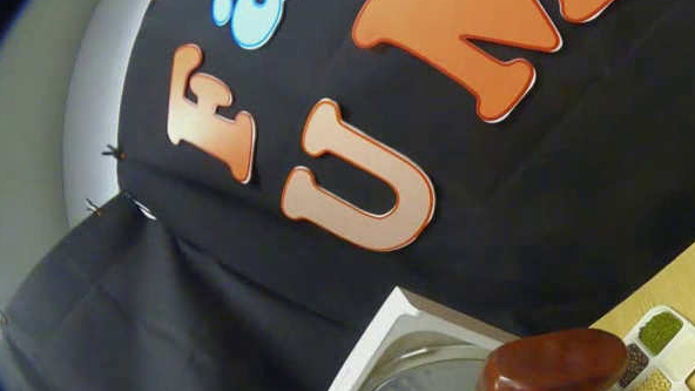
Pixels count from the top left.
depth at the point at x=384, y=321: 0.270 meters
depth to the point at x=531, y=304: 0.715 meters
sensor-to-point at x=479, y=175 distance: 0.614 meters
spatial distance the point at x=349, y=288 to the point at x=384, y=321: 0.653 meters
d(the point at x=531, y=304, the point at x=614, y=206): 0.329 meters
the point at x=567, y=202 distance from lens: 0.561 meters
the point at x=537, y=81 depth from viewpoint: 0.491 meters
